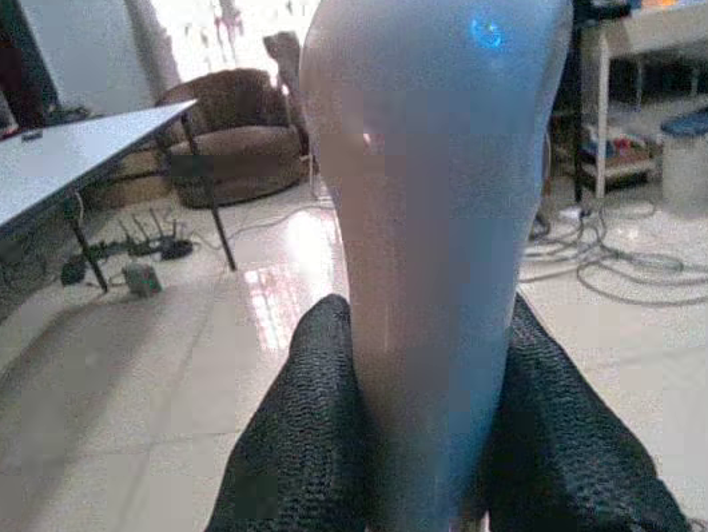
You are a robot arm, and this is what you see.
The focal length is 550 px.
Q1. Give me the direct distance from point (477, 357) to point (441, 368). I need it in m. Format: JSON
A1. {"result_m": 0.005}

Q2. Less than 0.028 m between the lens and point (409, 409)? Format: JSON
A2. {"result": false}

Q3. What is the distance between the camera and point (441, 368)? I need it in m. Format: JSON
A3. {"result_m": 0.063}

